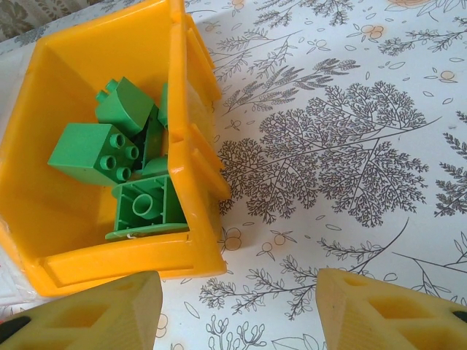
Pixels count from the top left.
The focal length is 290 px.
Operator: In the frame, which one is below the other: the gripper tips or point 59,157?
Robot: The gripper tips
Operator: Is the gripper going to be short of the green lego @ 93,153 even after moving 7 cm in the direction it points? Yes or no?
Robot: Yes
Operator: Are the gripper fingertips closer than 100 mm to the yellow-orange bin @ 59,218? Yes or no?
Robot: No
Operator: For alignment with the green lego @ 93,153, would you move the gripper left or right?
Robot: Left
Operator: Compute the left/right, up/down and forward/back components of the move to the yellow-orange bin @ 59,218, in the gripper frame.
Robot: Left by 11.7 cm, down by 3.3 cm, forward by 8.8 cm
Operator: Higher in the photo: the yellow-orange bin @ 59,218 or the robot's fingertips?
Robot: The yellow-orange bin @ 59,218
